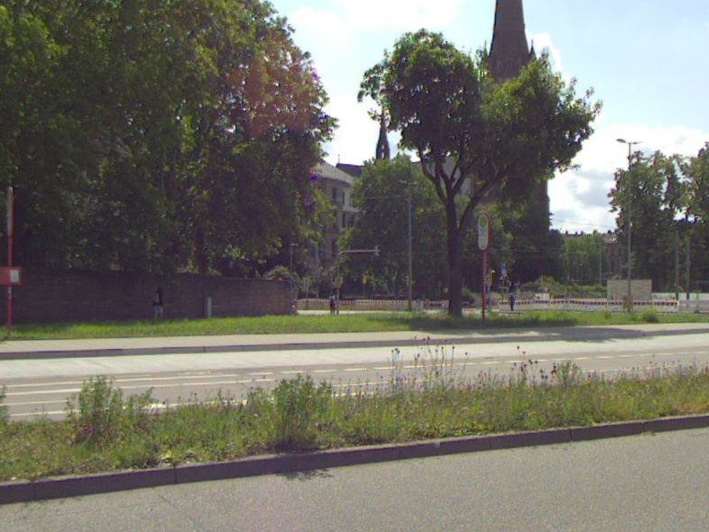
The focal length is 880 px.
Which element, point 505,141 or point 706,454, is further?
point 505,141

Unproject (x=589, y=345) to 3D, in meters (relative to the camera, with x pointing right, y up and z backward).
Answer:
(5.85, -1.92, -22.41)

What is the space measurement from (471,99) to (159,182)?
17.7m

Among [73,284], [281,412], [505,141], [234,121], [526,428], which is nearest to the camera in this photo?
[281,412]

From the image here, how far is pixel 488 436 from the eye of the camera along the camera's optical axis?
26.1 ft

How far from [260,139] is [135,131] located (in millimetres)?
10507

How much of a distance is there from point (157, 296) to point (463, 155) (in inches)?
623

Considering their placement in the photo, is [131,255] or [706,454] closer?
[706,454]

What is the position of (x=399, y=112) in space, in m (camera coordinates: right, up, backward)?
(1.73, 5.82, -35.06)

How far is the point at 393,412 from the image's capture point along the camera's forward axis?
8.18m

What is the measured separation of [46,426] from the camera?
728cm

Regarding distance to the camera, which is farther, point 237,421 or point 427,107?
point 427,107

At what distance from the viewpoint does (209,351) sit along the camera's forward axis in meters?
19.4

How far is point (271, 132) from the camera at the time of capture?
4869cm

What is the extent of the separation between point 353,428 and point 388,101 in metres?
29.7

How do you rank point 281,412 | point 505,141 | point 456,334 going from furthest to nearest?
point 505,141 > point 456,334 > point 281,412

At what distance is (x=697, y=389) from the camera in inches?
398

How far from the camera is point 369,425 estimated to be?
7.60m

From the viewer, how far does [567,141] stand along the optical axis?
33.2m

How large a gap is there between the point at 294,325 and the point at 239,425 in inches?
696

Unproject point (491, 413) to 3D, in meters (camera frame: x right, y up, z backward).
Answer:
(1.29, -1.34, -8.44)

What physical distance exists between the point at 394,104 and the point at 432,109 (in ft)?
5.61

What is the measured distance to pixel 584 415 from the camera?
902cm
